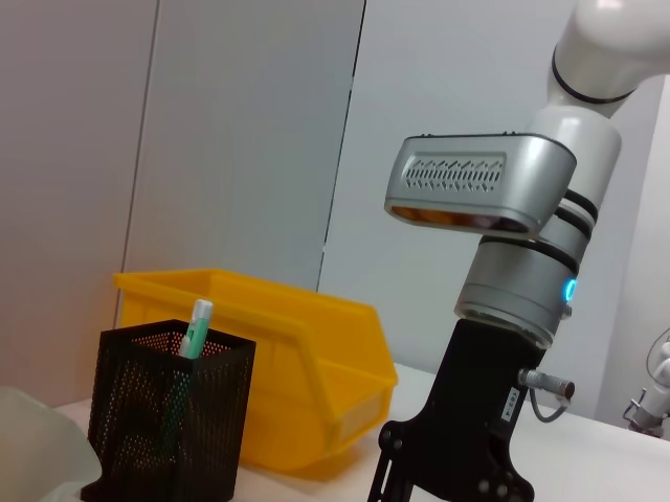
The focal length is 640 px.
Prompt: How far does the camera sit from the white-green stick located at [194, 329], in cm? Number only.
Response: 43.4

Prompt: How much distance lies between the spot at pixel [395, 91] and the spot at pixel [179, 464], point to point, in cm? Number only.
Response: 65.9

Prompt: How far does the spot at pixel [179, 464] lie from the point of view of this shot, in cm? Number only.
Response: 37.8

